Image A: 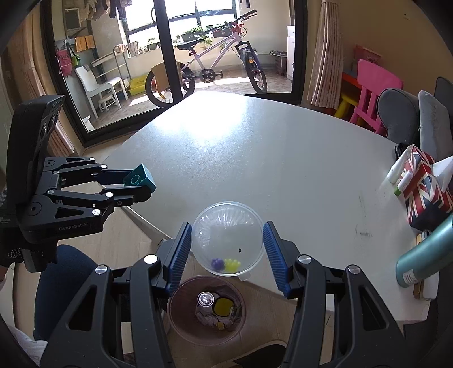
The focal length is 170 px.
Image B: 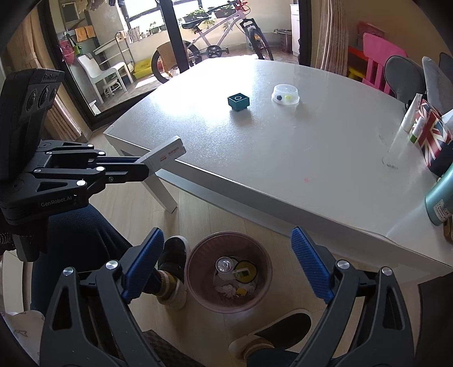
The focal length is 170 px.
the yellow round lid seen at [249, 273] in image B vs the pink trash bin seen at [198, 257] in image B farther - the yellow round lid
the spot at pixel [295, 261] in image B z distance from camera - 54.3 cm
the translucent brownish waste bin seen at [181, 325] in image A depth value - 36.6 cm
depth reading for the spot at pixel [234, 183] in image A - 31.9 cm
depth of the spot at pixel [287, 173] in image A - 32.4 cm
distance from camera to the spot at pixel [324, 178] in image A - 30.5 cm
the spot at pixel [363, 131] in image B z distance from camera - 24.7 cm
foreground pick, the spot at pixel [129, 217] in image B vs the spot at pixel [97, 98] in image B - the spot at pixel [129, 217] in image B
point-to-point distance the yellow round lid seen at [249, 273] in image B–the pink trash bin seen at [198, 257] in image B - 19.4 cm
